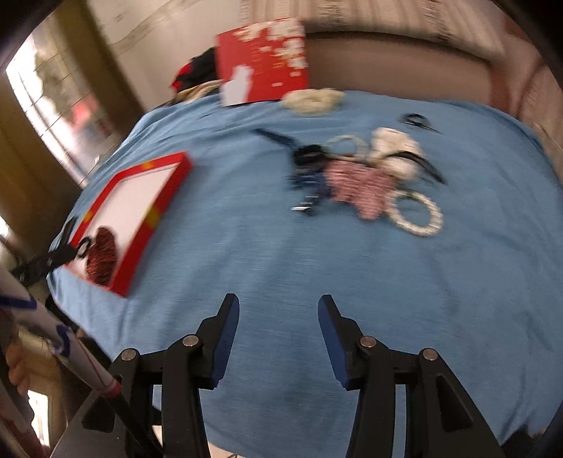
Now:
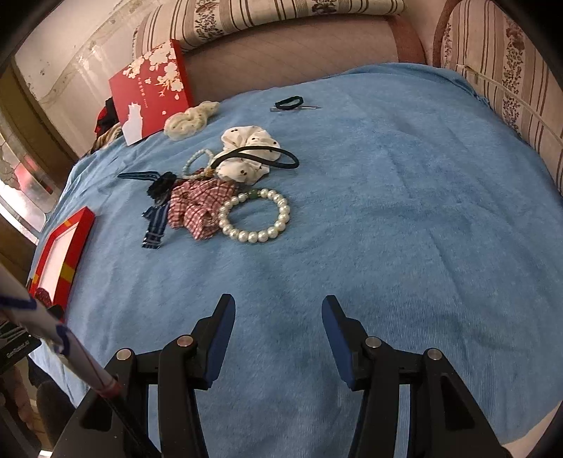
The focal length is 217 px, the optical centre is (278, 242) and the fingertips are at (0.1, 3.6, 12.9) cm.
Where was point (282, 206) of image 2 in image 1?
[435, 211]
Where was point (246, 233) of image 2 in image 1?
[409, 225]
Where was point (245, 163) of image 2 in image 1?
[414, 166]
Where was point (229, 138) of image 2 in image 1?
[390, 138]
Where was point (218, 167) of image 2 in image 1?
[390, 160]
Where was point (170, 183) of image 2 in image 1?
[321, 156]
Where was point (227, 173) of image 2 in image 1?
[402, 169]
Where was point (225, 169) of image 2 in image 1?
[401, 166]
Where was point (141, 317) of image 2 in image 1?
[293, 284]
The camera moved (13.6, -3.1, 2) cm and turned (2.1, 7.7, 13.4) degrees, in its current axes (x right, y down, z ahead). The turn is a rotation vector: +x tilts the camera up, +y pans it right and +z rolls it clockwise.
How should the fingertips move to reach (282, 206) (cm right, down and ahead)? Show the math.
Same point in image 1: (435, 211)
Lens distortion: too large to triangulate
Depth ~ 20.3 cm
Right of the camera ~ 0.5 cm
Down from the camera ~ -3.5 cm
From the fingertips = (right, down, depth) - fingertips = (0.5, -3.5, 20.3) - (0.1, 3.6, 12.9) = (0.4, -7.1, 7.4) cm
Would closing now pinch that exact spot? no
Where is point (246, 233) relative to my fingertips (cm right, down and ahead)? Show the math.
Same point in image 1: (409, 225)
Lens distortion: too large to triangulate
Depth ~ 19.4 cm
Right of the camera = (x - centre x) * depth / focal length = (246 - 278) * 19.4 / 217 = -2.9 cm
Down from the camera = (y - centre y) * depth / focal length = (233 - 242) * 19.4 / 217 = -0.8 cm
From the fingertips = (right, down, depth) - fingertips = (-2.9, -0.8, 19.4) - (0.1, 3.6, 12.9) = (-3.0, -4.4, 6.5) cm
Would closing now pinch that exact spot? no
